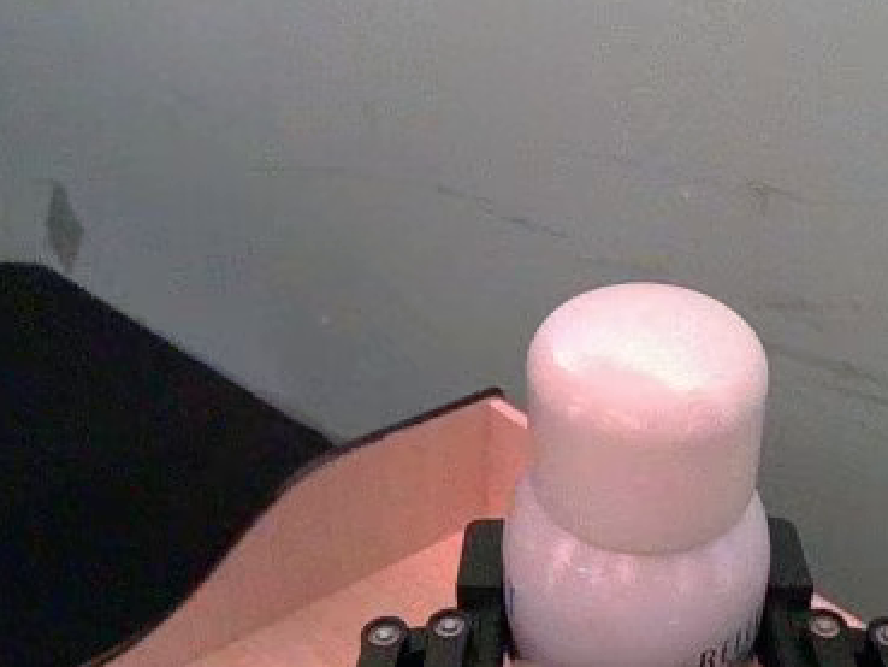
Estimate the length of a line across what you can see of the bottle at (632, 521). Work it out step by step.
Real size ≈ 3.8 cm
Edges: (505, 523), (763, 520)
Size in pixels = √((763 - 505)² + (523 - 520)²) = 258 px
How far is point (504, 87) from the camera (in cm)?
41.3
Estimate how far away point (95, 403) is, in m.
0.601
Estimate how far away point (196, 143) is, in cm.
59.5
